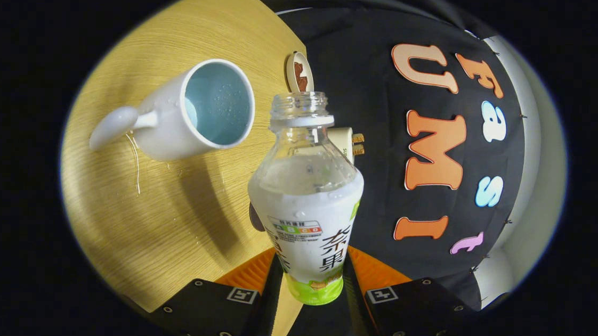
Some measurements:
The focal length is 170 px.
Q1. How much distance separates the camera from the bottle at (309, 200) in mm?
A1. 70

Q2. how far away is the round coaster at (299, 72) from the camera in this shot
Report lengths in mm.
A2. 522

Q3. the wooden table at (181, 233) or the white plug at (347, 141) nearer to camera
A3. wooden table

Q4. Tell me how far into the scene the white cup at (196, 113) sits, measured from the camera. Report lengths in mm.
A4. 207

Q5. distance camera pixel (449, 195)
Report lengths in mm.
A5. 552

Q6. How far into the scene is pixel (241, 99), counting from the camera in mm?
A6. 185

Q7. how far between the wooden table at (181, 233) and the white cup at (196, 113)
Report lengths in mm.
A7. 192

Q8. I want to know how far pixel (411, 247) is from the camera. Report lengths in mm.
A8. 649

